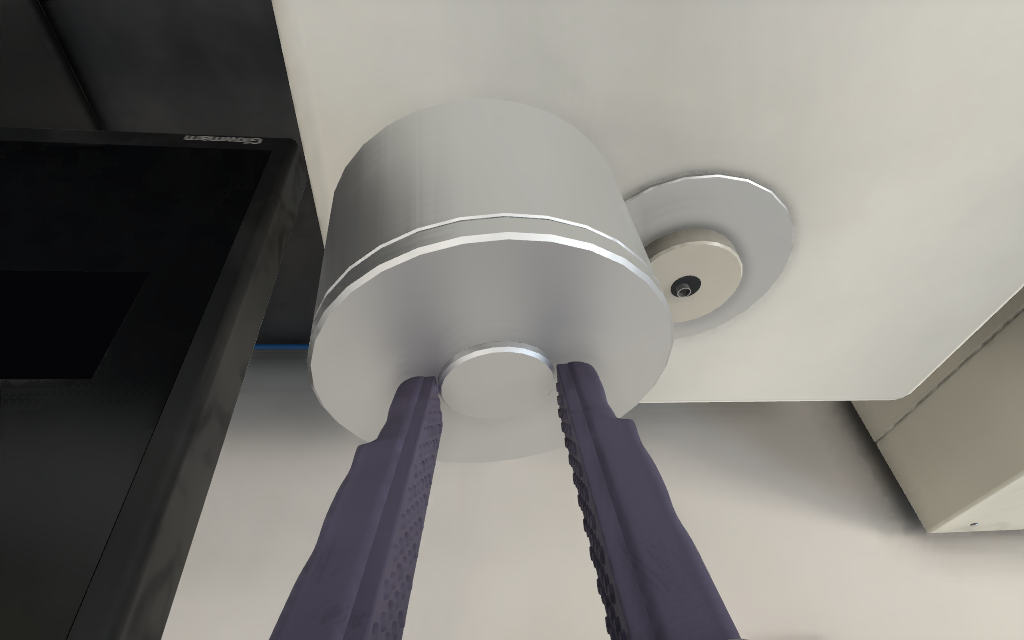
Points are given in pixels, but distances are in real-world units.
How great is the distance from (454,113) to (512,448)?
0.383 ft

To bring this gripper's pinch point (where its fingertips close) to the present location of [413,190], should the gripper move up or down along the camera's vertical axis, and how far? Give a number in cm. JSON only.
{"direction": "up", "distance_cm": 5.7}

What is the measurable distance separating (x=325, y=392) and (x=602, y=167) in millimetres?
112

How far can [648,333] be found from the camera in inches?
6.39

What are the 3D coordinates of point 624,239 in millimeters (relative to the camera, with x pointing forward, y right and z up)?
(150, 30, 22)

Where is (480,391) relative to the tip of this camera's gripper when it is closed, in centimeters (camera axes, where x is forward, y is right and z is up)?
(0.0, -0.5, 0.1)

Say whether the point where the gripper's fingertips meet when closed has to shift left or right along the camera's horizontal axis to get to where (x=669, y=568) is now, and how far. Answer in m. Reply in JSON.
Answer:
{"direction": "right", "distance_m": 0.028}

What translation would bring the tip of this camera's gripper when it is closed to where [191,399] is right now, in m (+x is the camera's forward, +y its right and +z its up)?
(0.045, -0.118, -0.008)

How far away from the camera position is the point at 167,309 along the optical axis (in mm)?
239

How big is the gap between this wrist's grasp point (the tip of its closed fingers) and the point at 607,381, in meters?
0.037

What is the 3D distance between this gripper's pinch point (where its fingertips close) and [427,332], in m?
0.032

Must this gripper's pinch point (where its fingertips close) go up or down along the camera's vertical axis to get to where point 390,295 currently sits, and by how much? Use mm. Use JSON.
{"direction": "up", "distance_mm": 29}

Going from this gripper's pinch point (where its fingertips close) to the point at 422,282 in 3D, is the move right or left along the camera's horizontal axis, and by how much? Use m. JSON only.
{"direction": "left", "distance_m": 0.018}

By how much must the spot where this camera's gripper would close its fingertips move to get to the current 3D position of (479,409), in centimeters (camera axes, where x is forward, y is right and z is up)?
(0.7, -0.6, -0.6)

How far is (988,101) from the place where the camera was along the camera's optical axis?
0.794ft

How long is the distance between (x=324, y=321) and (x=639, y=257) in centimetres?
8.5

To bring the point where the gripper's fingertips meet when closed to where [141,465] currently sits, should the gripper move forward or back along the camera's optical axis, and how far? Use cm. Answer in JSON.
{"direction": "forward", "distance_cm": 2.5}

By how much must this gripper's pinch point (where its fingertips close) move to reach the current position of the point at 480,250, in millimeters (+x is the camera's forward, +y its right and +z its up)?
(-36, -3, 39)

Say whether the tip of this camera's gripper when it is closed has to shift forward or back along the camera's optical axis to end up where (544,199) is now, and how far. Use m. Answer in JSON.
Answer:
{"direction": "back", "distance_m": 0.025}

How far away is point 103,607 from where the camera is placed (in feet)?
0.529
